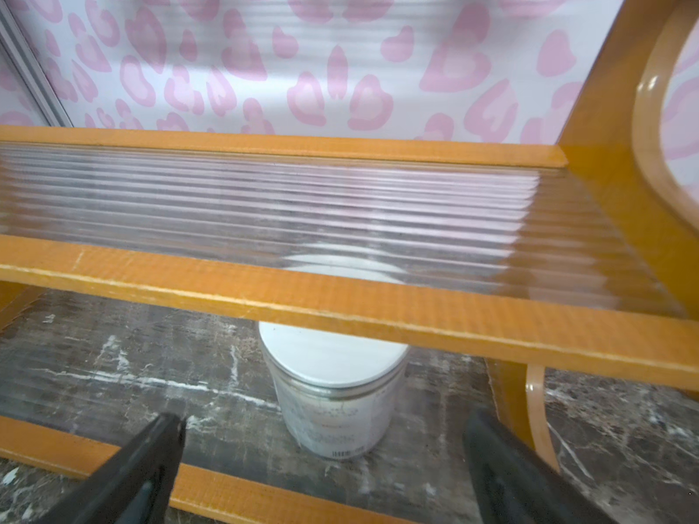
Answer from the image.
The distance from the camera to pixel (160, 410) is 22.4 cm.
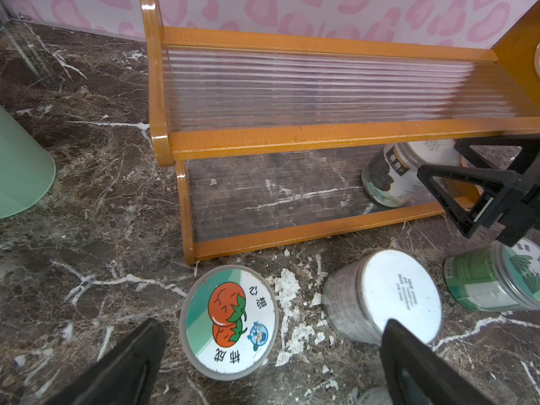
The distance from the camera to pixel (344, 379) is 26.4 cm.
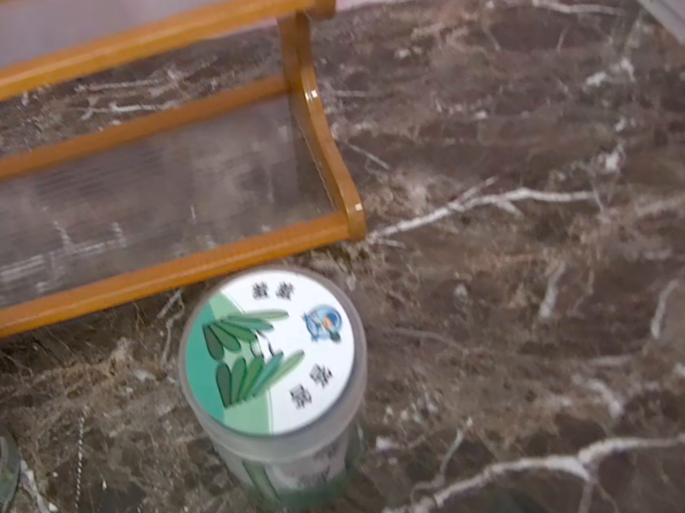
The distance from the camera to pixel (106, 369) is 32.1 cm.
